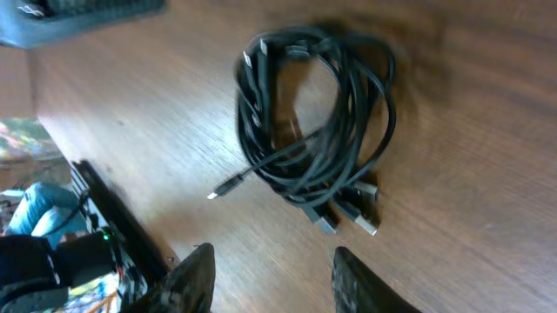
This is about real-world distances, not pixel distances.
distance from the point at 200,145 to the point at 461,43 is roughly 0.22 metres
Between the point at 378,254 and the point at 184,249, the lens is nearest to the point at 378,254.
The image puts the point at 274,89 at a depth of 0.20 metres.
